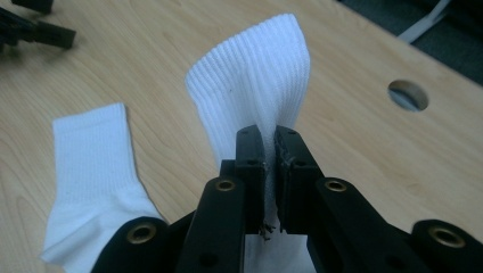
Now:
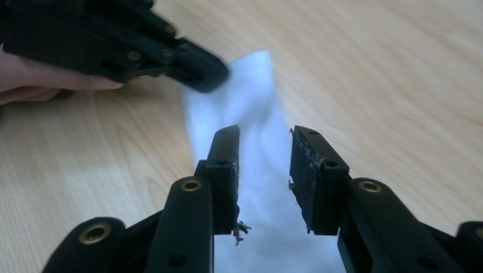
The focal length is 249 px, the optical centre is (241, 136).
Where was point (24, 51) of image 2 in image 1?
out of view
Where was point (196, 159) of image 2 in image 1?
[58, 179]
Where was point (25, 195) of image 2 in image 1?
out of view
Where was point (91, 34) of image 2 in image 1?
out of view
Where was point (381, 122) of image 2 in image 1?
[205, 141]
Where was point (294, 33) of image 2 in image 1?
[154, 78]
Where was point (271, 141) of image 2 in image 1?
[117, 161]
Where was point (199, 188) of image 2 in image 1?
on the gripper
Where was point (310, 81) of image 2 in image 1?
[158, 114]
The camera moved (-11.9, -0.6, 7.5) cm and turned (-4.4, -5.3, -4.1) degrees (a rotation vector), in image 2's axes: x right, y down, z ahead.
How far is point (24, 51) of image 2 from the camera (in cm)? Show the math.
In image 1: out of view, so can't triangulate
Depth by eye ≈ 11.6 cm
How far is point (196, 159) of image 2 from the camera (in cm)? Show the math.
In image 1: (58, 179)
Lens distortion: small
Corrected for the turn = (58, 179) rotated by (4.4, 5.3, 4.1) degrees = (91, 146)
Parallax in x = 91 - 196 = -105 px
Pixels from centre = 91 - 241 = -150 px
Depth = (focal length · move right - pixels from centre · move ahead) / parallax = (249 · (-11.9) - (-150) · 7.5) / (-105) = (-2963.1 - (-1125)) / (-105) = -1838.1 / (-105) = 17.5 cm
